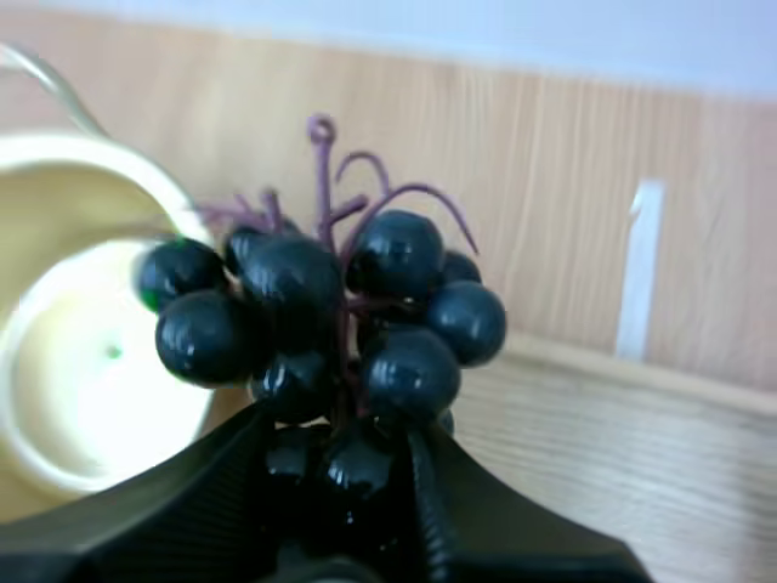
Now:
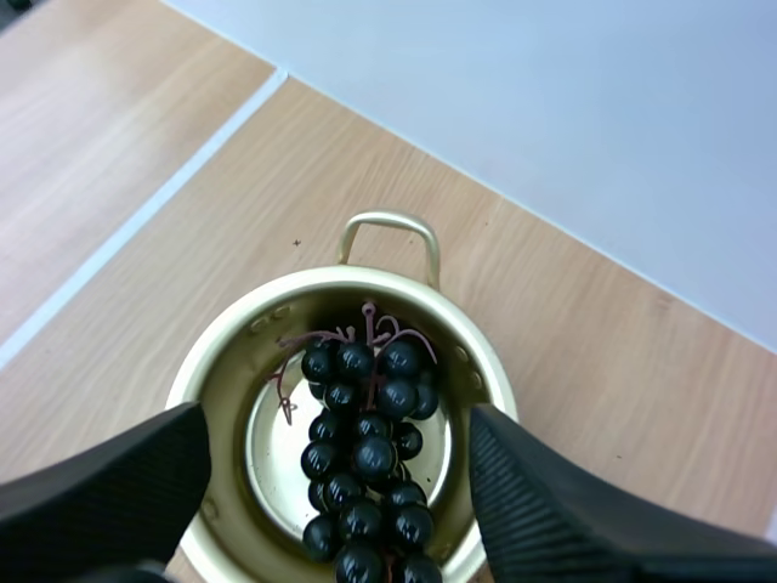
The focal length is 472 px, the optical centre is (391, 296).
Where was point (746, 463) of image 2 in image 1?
[586, 207]
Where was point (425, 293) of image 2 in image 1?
[72, 144]
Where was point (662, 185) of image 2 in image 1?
out of view
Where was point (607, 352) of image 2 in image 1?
[396, 149]
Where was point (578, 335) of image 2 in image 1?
[357, 145]
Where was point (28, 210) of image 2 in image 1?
out of view
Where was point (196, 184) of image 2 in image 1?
out of view
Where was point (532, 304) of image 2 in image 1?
[296, 132]
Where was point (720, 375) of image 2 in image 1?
[534, 122]
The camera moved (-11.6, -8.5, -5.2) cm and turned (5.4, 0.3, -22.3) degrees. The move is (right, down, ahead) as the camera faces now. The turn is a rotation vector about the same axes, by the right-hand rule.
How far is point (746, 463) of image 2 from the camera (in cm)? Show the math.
Match in image 1: (586, 207)
Lens distortion: small
Without the rotation = (586, 207) rotated by (-5.4, -0.3, 22.3) degrees = (593, 331)
Disparity in x = 593 - 746 = -153 px
Pixels from centre = 593 - 391 = 202 px
Depth = (focal length * move right - pixels from centre * move ahead) / disparity = (472 * (-11.6) - 202 * (-5.2)) / (-153) = (-5475.2 - (-1050.4)) / (-153) = -4424.8 / (-153) = 28.9 cm
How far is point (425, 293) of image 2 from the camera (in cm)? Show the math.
Match in image 1: (72, 144)
Lens distortion: small
Without the rotation = (72, 144) rotated by (-5.4, -0.3, 22.3) degrees = (151, 85)
Disparity in x = 151 - 425 = -274 px
Pixels from centre = 151 - 391 = -240 px
Depth = (focal length * move right - pixels from centre * move ahead) / disparity = (472 * (-11.6) - (-240) * (-5.2)) / (-274) = (-5475.2 - 1248) / (-274) = -6723.2 / (-274) = 24.5 cm
